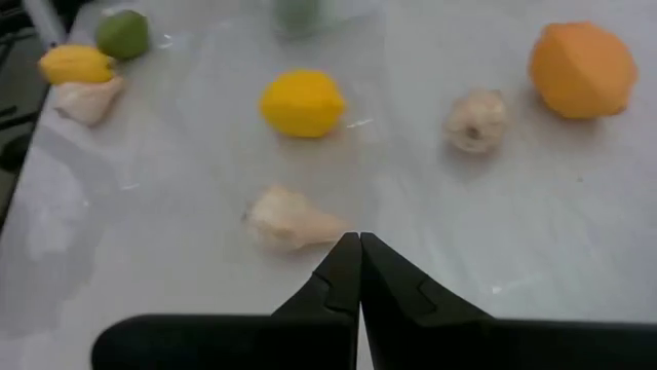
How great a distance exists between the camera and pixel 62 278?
24.9cm

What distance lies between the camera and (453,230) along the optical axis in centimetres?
21.5

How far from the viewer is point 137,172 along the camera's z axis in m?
0.290

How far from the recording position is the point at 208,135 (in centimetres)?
29.7

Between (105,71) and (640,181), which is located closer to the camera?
(640,181)

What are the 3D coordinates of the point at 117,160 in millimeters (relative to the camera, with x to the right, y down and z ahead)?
(-194, -24, 302)

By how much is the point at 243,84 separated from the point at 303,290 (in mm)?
294

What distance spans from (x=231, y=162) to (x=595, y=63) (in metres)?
0.263

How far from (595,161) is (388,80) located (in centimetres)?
16.4

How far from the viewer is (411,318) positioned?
59 millimetres

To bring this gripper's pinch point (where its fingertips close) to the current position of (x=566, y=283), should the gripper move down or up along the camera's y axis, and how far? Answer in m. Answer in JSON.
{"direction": "down", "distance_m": 0.036}

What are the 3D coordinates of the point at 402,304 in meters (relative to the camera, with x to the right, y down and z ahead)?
(0.014, 0.022, 0.063)

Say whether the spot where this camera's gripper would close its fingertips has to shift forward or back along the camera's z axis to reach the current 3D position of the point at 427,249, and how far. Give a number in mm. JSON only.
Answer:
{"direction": "forward", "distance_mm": 102}

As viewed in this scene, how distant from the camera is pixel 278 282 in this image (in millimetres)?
218

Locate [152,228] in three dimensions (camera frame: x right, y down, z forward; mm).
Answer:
(-138, 32, 257)

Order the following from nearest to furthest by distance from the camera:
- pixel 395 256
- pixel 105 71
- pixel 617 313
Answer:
pixel 395 256, pixel 617 313, pixel 105 71

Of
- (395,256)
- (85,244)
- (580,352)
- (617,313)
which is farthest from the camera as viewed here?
(85,244)

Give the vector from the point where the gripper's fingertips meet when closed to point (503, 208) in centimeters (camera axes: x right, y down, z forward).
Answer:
(10.1, -0.5, 10.7)

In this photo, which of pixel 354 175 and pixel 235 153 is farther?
pixel 235 153

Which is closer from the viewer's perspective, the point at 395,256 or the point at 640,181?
the point at 395,256

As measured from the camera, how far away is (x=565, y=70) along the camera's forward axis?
216 mm

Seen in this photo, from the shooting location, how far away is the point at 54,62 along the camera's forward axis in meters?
0.324

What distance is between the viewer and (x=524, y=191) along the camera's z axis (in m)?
0.219

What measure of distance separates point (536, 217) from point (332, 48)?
9.17 inches

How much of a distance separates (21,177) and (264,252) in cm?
26.5

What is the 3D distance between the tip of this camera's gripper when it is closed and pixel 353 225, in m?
0.120

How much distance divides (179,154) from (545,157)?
28.8cm
